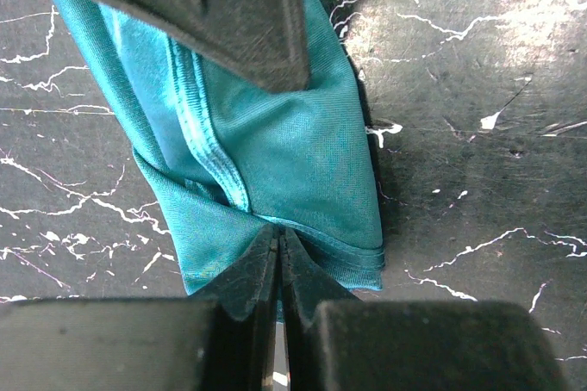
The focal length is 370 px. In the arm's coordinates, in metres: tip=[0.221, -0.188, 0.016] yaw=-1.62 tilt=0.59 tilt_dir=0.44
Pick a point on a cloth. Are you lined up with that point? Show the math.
Cloth: at (252, 156)
Spot straight below the gripper: (283, 225)
Error right in the image: about -0.007 m
Error up in the image: about 0.034 m
Image right, in the arm's axes = (cos(yaw), sin(yaw)) = (cos(-1.62), sin(-1.62)) = (-0.049, -0.999)
Image up, in the arm's axes = (-sin(yaw), cos(yaw)) = (0.999, -0.049)
Move = error right * image right + error up * image up = -0.007 * (-0.049, -0.999) + 0.034 * (0.999, -0.049) = (0.034, 0.005) m
Target = tip + move = (0.221, -0.188) + (0.034, 0.005) = (0.255, -0.183) m
Distance to move = sqrt(0.034^2 + 0.005^2) = 0.034 m
Lined up (within 0.02 m)? 0.034 >= 0.02, so no
